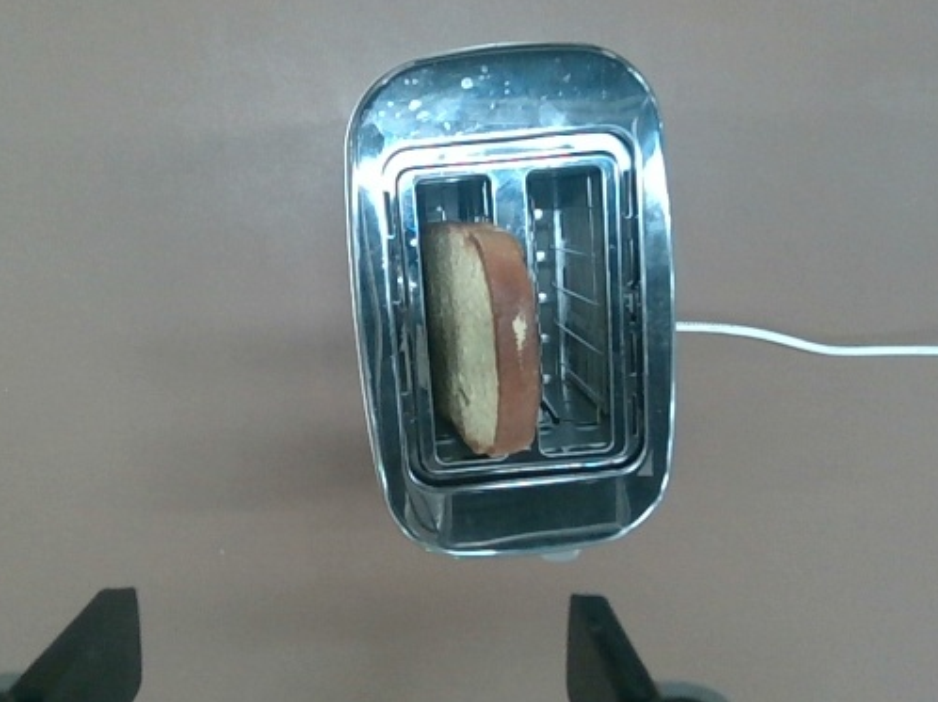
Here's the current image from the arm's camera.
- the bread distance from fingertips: 0.169m
